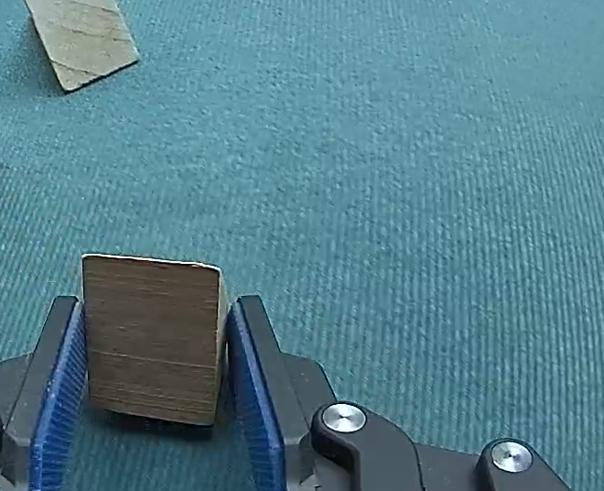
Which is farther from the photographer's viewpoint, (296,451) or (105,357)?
(105,357)

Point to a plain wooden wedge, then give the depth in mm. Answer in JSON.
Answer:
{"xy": [152, 350], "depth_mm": 112}

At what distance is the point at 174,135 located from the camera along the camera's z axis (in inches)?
6.67

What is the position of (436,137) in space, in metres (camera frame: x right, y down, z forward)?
(0.042, -0.031, 0.169)

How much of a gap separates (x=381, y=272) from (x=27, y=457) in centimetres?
10.0

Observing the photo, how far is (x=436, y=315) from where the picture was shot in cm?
14.1

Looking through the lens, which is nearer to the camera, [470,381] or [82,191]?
[470,381]

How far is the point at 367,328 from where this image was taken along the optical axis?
140 mm

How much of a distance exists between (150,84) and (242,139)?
4.2 centimetres

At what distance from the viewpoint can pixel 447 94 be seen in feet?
0.582

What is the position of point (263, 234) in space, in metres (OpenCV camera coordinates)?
(-0.010, -0.003, 0.153)

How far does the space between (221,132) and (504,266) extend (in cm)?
9.3

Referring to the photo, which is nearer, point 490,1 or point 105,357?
point 105,357

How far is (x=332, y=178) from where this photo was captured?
162mm

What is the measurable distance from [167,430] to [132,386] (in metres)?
0.018

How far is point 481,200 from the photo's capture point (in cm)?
15.8

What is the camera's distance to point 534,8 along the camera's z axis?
20.1 centimetres

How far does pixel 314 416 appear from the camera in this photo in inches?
3.39
